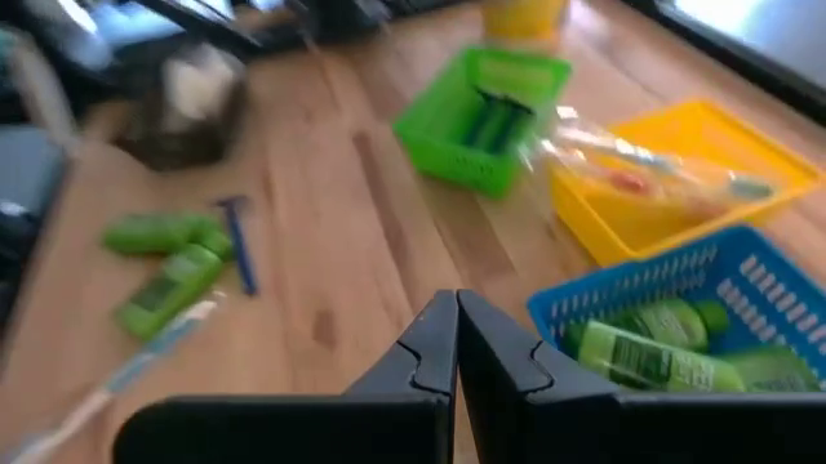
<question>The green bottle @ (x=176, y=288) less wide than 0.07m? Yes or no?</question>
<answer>yes</answer>
